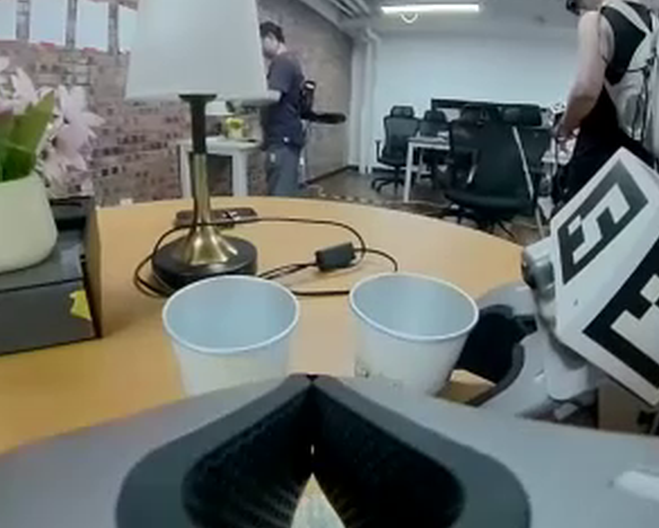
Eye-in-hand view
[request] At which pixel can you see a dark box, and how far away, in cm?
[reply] (10,321), 21.5 centimeters
